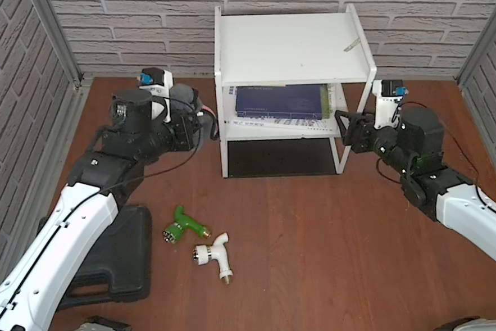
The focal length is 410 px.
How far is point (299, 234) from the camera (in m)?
0.923
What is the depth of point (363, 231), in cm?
92.7
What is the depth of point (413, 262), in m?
0.886
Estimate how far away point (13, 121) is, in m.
0.943
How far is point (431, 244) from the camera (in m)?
0.912
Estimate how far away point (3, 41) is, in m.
0.905
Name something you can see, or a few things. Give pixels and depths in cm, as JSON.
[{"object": "dark blue book", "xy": [284, 102], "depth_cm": 89.6}, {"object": "white toy drill", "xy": [218, 251], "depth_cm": 87.1}, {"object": "green toy drill", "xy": [182, 221], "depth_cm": 92.3}]
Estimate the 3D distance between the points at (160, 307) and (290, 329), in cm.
26.3
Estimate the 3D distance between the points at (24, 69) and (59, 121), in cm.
22.3
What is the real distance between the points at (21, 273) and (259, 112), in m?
0.544
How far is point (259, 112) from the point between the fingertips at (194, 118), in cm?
15.8
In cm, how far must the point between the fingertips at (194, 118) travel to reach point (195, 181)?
26.8
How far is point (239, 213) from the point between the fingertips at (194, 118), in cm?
29.3
